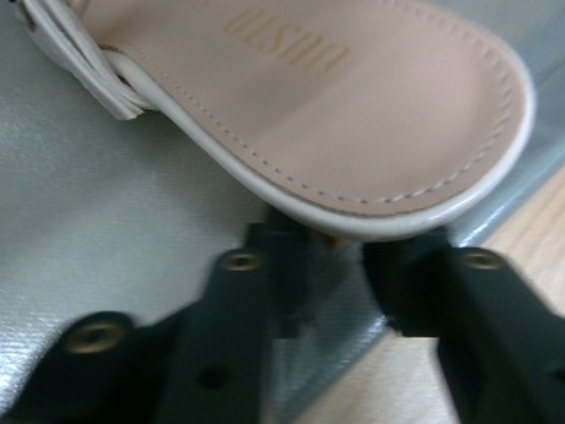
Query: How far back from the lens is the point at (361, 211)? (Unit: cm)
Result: about 7.8 centimetres
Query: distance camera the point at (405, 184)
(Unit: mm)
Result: about 80 millimetres
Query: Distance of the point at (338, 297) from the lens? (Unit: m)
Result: about 0.107 metres
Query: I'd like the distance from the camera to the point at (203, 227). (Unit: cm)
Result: about 11.2 centimetres
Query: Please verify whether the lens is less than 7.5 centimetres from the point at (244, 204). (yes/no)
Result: no
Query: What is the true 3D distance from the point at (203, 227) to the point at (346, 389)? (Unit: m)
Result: about 0.064 metres
